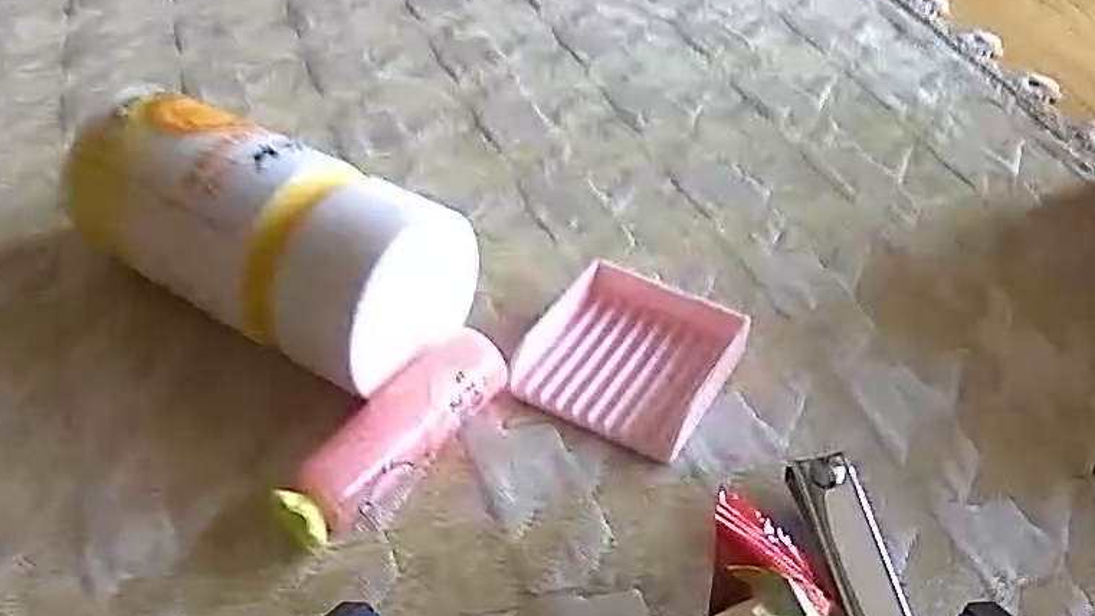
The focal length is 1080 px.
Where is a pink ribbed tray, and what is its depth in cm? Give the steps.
Pixel: (632, 354)
Edges: (539, 318), (717, 397)
Size in pixels = √((717 − 539)² + (397 − 318)²) = 195 px
True size ≈ 4.6 cm
Distance = focal length × true size / size in pixels = 1080 × 4.6 / 195 = 25.5 cm
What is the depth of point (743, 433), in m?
0.240
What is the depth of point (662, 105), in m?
0.335
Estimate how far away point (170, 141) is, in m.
0.227
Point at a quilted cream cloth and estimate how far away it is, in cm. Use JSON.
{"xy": [538, 9], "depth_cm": 37.7}
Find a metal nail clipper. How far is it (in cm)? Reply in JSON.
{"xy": [862, 570], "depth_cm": 21.1}
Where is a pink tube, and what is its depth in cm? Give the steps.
Pixel: (387, 455)
Edges: (361, 403), (421, 467)
Size in pixels = √((421 − 361)² + (467 − 403)²) = 88 px
True size ≈ 1.8 cm
Distance = focal length × true size / size in pixels = 1080 × 1.8 / 88 = 22.1 cm
